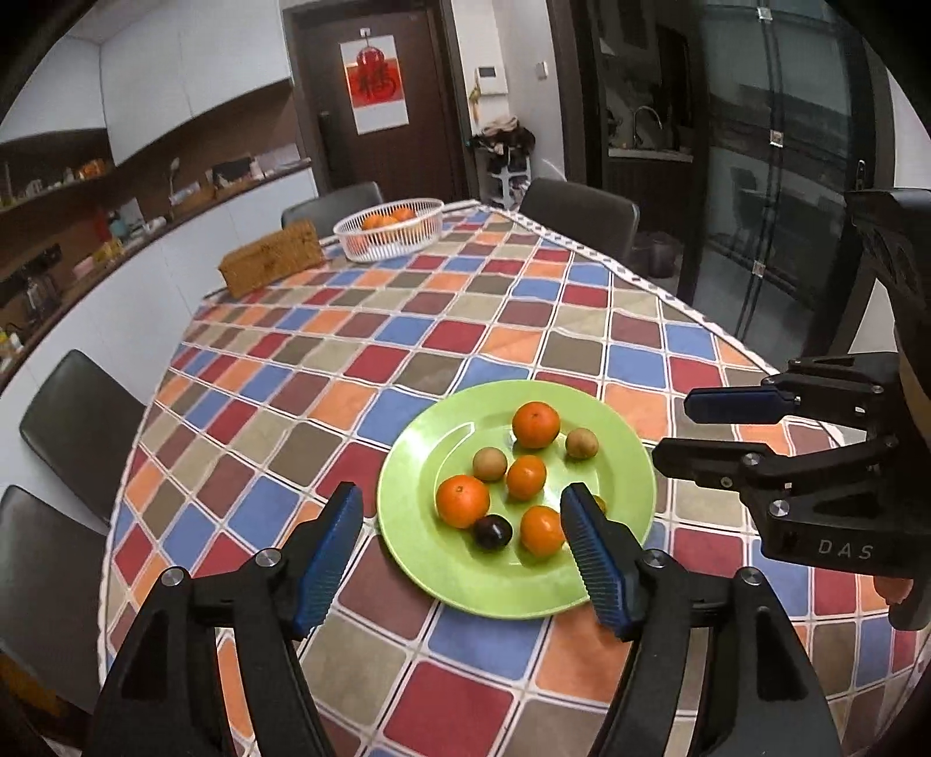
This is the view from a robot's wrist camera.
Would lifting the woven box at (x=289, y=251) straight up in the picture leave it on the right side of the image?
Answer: no
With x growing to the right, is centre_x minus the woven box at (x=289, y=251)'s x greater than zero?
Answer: yes
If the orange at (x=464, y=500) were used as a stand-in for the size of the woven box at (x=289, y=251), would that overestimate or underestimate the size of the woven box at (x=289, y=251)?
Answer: underestimate
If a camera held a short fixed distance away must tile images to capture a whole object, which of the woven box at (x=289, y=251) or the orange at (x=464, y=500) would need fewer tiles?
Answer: the orange
